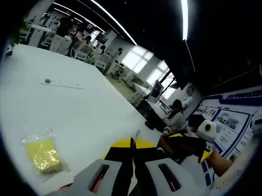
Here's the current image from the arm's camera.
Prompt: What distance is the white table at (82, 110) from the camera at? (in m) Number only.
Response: 0.347

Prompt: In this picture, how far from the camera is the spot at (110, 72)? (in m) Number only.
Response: 4.298

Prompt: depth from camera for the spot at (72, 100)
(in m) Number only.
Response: 0.342

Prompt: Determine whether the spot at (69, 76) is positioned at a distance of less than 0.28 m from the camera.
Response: No

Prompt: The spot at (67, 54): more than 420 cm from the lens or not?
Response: No

